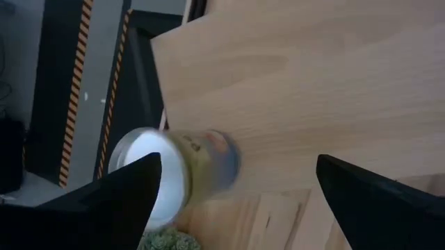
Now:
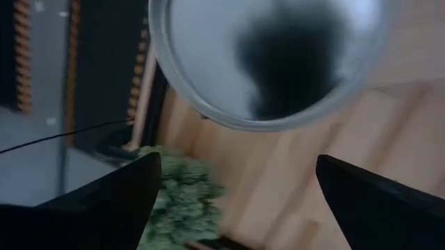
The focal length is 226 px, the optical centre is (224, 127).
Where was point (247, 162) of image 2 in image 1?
[233, 238]
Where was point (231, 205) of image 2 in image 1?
out of view
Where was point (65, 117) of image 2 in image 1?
hidden
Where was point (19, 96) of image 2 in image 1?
[60, 169]
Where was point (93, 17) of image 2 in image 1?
[126, 101]
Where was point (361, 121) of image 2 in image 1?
[320, 202]
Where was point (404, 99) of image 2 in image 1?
hidden
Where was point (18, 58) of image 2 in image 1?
[64, 137]
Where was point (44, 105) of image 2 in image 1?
[78, 176]
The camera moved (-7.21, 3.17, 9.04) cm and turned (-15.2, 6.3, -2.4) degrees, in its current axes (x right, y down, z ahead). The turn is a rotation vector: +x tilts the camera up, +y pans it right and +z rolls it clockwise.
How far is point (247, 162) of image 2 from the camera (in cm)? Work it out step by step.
Match in image 1: (233, 238)
Lens distortion: small
Without the rotation = (233, 238) rotated by (15.2, -6.3, 2.4) degrees = (205, 171)
Shift in x = 205 − 247 = -42 px
Pixels from centre = 205 − 224 = -19 px
Depth = (focal length × move right − pixels from centre × move ahead) / shift = (226 × (-7.21) − (-19) × 9.04) / (-42) = (-1629.46 − (-171.76)) / (-42) = -1457.7 / (-42) = 34.7 cm
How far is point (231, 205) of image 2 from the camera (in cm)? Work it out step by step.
Match in image 1: out of view, so can't triangulate
Depth ≈ 37.4 cm
